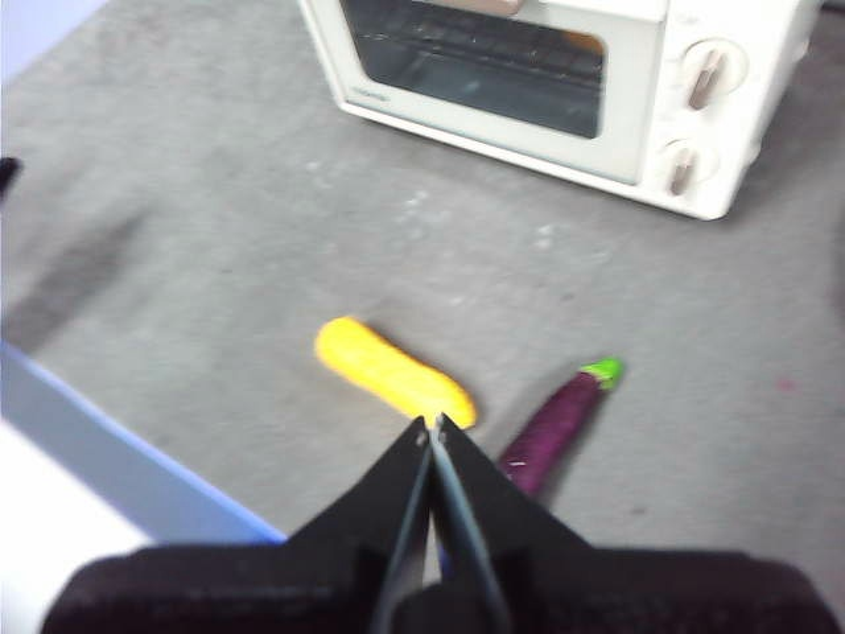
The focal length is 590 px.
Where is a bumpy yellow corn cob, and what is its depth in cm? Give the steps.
Location: (347, 346)
Edges: (320, 330), (472, 423)
Apparent size = sqrt((472 - 320)^2 + (423 - 330)^2) = 178 px
Physical size: about 13.3 cm
Depth = focal length * physical size / apparent size = 590 * 13.3 / 178 = 44.1 cm
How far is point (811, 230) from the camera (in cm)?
45.5
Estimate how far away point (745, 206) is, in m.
0.475
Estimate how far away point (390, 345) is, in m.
0.434
